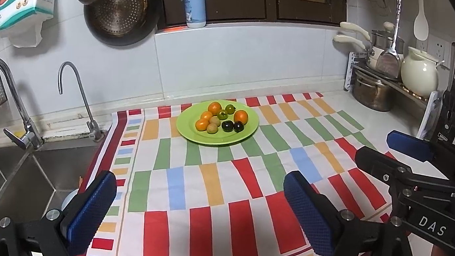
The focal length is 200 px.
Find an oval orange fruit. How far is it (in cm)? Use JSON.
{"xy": [239, 116], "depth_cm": 51.6}
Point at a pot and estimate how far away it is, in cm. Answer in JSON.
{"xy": [369, 91], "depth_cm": 52.5}
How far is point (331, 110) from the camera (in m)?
0.554
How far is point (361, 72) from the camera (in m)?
0.550
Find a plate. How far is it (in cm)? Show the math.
Position in the image: (186, 120)
Edge pixels: (176, 122), (258, 122)
Apparent size = 258 - 176 = 82 px
Physical size ≈ 21.9 cm
Depth = focal length × physical size / apparent size = 200 × 21.9 / 82 = 53.4 cm
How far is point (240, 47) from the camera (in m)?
0.587
